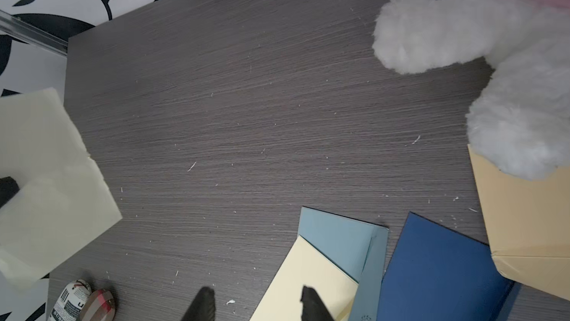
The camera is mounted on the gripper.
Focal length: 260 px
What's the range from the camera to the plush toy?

about 20.4 centimeters

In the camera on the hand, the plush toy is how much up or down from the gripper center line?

8.2 centimeters up

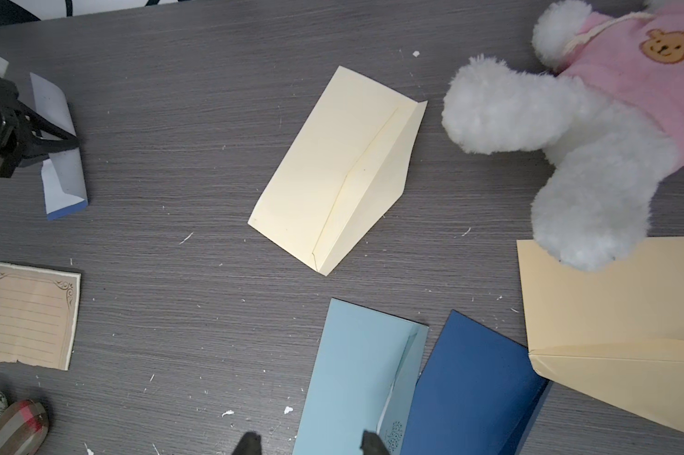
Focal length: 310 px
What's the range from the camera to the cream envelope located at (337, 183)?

about 37.2 centimeters

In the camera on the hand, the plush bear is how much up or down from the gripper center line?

9.9 centimeters up

